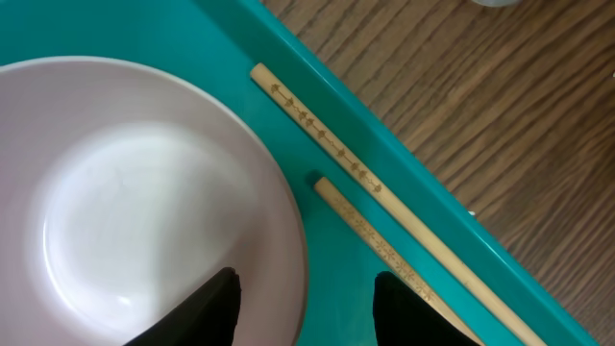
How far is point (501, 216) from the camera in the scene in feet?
0.480

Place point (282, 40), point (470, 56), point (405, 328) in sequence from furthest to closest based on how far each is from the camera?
point (470, 56) → point (282, 40) → point (405, 328)

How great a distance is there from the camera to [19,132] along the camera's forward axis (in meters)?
0.095

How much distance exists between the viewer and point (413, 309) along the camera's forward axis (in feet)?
0.225

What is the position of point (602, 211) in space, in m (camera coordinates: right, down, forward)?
(0.142, 0.018, 0.149)

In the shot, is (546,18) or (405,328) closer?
(405,328)

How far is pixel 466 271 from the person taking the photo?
0.139 metres

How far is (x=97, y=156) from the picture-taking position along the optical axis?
0.377 feet

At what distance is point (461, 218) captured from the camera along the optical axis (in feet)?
0.422

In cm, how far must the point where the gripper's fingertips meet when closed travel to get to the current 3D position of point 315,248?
4.4

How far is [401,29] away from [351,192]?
7.6cm

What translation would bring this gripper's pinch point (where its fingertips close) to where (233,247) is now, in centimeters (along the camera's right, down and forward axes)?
(-2.9, -0.5, 2.7)

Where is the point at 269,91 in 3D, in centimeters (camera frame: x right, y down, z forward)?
(-1.6, -3.4, 12.9)

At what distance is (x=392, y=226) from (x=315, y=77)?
0.072 meters

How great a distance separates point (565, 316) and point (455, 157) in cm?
8.3

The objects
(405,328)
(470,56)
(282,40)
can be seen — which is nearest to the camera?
(405,328)

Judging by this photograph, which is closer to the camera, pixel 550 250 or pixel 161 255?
pixel 161 255

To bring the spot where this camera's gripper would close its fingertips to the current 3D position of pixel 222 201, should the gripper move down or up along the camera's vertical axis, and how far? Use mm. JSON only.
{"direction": "up", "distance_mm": 23}

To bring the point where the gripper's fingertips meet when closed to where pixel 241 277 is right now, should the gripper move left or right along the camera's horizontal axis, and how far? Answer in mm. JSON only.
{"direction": "left", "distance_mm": 25}

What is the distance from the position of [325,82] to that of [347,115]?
0.052 ft

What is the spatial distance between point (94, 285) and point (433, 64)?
17.0 cm

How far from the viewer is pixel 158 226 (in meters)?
0.123

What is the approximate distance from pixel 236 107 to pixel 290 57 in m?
0.032

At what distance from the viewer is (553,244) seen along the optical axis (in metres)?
0.149

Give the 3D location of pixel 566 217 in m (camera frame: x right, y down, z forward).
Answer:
(0.124, 0.021, 0.148)

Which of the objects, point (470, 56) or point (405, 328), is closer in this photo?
point (405, 328)

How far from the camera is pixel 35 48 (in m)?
0.129
